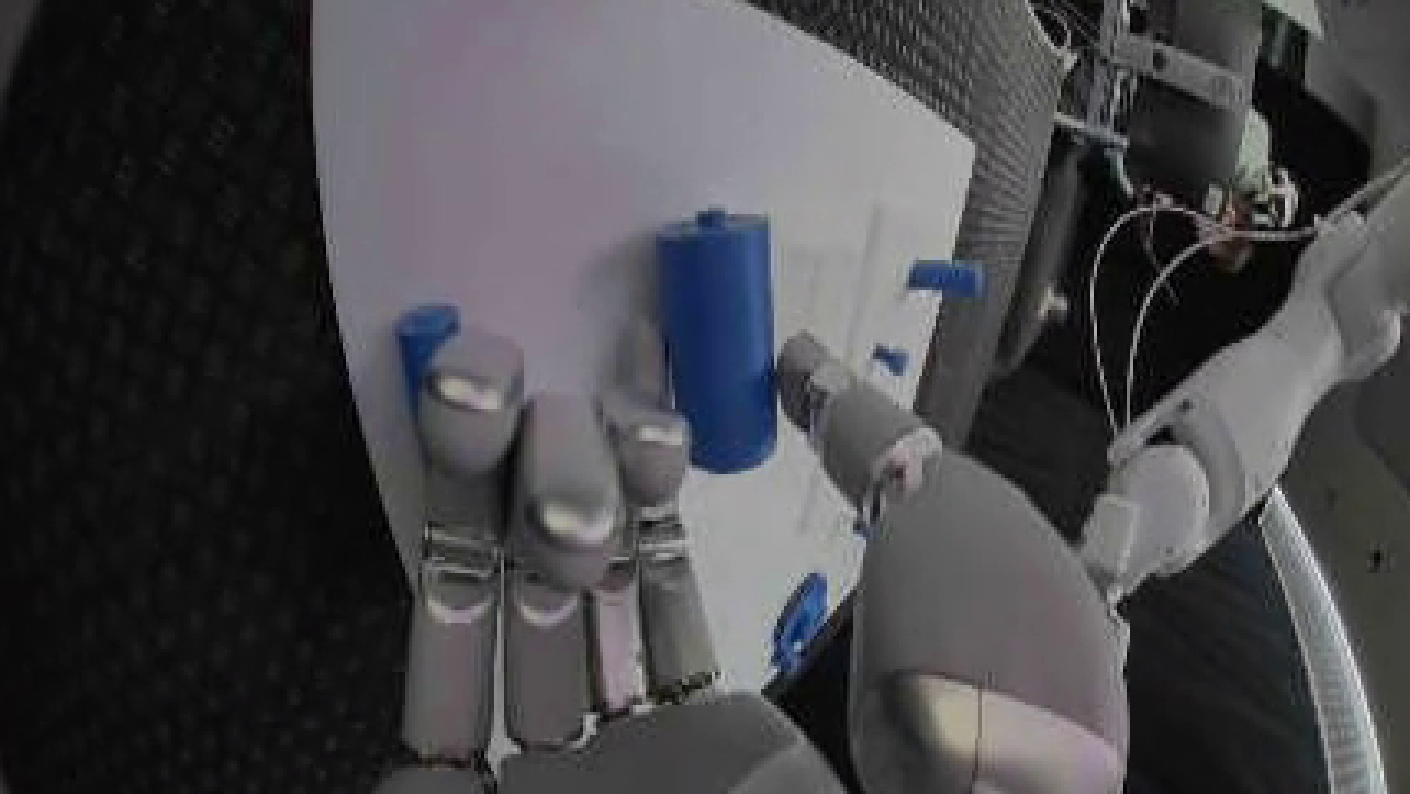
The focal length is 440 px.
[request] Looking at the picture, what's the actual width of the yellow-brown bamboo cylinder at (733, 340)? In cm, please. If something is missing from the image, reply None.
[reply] None
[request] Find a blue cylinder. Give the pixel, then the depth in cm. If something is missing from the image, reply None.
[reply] (723, 334), 12.3 cm
